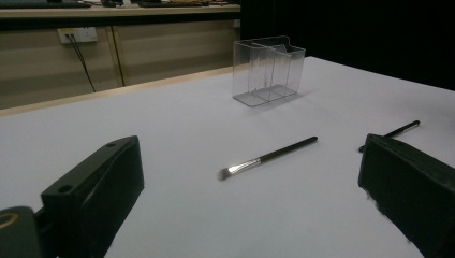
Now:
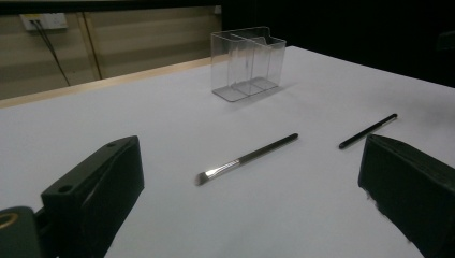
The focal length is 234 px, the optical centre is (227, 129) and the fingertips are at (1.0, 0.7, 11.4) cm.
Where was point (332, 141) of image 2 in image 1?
[351, 144]
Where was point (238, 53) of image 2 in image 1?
[259, 61]
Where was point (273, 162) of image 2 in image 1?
[292, 162]
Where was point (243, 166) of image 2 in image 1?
[264, 165]
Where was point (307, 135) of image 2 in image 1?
[326, 139]
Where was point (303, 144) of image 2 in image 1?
[322, 147]
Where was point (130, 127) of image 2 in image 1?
[147, 129]
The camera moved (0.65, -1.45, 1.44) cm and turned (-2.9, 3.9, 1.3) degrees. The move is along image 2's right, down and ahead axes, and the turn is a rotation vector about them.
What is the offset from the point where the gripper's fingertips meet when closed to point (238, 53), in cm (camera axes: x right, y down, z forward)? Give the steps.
In image 1: (259, 61)
Lens distortion: small
With the camera's turn undone = (259, 61) rotated by (2.9, -3.9, -1.3) degrees = (242, 48)
Shift in y = 48 − 53 = -5 px, too small to triangulate
Depth ≈ 34.9 cm
Right of the camera = (x − centre x) × depth / focal length = (238 − 227) × 34.9 / 234 = 1.6 cm
Down from the camera = (y − centre y) × depth / focal length = (53 − 129) × 34.9 / 234 = -11.3 cm
Offset = (right, down, depth) − fingertips = (1.6, -11.3, 34.9) − (1.0, 0.7, 11.4) = (0.6, -12.0, 23.5) cm
If I closed now, would that point be between the fingertips? no
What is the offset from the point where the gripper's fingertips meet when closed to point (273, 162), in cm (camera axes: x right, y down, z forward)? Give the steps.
In image 1: (292, 162)
Lens distortion: small
With the camera's turn undone = (292, 162) rotated by (2.9, -3.9, -1.3) degrees = (275, 148)
Shift in y = 148 − 162 = -14 px
Pixels from centre = 148 − 129 = 19 px
Depth = (focal length × move down − pixels from centre × move ahead) / shift = (234 × (-1.45) − 19 × 1.44) / (-14) = (-339.3 − 27.36) / (-14) = -366.66 / (-14) = 26.2 cm
Right of the camera = (x − centre x) × depth / focal length = (273 − 227) × 26.2 / 234 = 5.2 cm
Down from the camera = (y − centre y) × depth / focal length = (162 − 129) × 26.2 / 234 = 3.7 cm
Offset = (right, down, depth) − fingertips = (5.2, 3.7, 26.2) − (1.0, 0.7, 11.4) = (4.2, 3.0, 14.8) cm
If I closed now, would that point be between the fingertips? no
